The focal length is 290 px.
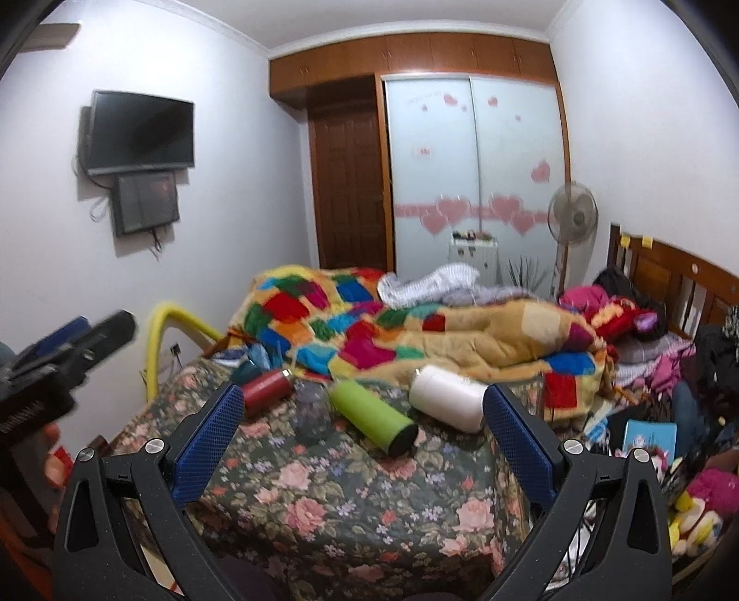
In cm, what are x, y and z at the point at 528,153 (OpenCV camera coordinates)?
(134.6, -122.1, 175.4)

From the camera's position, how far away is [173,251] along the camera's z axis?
4.541 ft

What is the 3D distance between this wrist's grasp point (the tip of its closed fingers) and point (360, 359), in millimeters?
697

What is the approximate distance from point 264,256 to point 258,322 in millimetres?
1513

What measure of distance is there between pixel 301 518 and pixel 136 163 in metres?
1.563

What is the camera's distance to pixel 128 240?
1.064 meters

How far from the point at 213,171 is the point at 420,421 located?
1.945 metres

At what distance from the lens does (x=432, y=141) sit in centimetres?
196.8

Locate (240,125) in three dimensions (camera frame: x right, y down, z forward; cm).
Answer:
(-94.3, -142.3, 179.2)

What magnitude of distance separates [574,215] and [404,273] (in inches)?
58.24

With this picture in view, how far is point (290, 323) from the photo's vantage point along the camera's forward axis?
0.975 m

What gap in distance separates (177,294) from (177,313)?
121mm

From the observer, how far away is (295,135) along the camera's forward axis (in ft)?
8.656

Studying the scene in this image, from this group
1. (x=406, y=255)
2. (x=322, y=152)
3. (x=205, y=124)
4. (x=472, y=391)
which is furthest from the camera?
(x=322, y=152)

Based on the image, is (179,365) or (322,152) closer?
(179,365)

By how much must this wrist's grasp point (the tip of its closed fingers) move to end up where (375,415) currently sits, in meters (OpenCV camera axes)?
(0.023, 0.138, 0.304)

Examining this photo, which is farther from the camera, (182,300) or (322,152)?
(322,152)

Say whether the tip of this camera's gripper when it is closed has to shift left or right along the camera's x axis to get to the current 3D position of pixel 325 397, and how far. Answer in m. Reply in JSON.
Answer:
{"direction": "left", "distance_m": 0.059}

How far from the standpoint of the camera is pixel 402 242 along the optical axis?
2.351m

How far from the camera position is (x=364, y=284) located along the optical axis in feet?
4.327

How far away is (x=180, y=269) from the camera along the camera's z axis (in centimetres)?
145.2

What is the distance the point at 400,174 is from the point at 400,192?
0.153 meters

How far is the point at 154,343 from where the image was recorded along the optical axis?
1.210 meters

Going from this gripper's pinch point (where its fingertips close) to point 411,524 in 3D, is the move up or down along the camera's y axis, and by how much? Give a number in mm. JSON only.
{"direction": "down", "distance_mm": 258}

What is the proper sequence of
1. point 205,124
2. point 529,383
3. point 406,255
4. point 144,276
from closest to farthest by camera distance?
point 529,383 → point 144,276 → point 205,124 → point 406,255

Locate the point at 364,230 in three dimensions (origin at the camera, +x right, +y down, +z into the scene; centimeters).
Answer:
(4.3, -81.0, 300.1)
